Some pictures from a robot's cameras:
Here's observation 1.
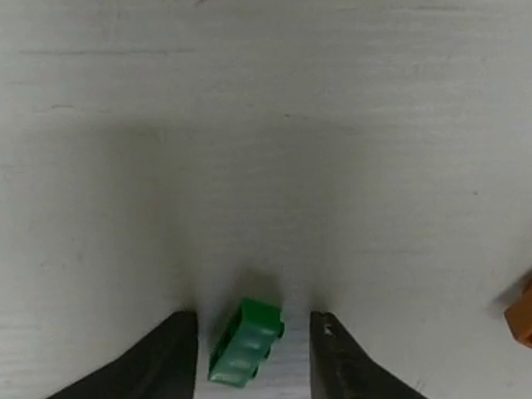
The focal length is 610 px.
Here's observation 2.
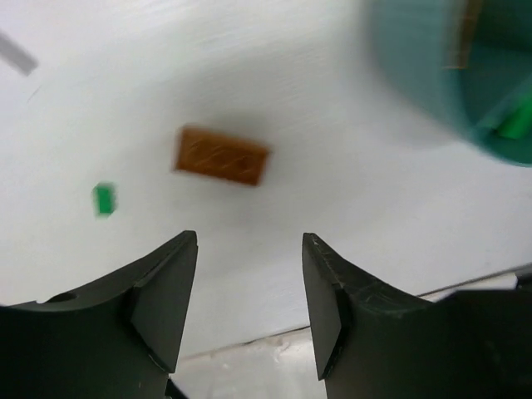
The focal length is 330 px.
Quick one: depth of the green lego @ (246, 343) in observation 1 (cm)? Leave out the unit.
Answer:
14.3
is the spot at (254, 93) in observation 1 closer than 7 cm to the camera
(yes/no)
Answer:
no
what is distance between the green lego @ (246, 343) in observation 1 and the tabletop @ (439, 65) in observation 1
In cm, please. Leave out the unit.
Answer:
7.5
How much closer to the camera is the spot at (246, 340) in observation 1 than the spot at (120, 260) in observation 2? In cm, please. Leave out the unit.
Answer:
14.2
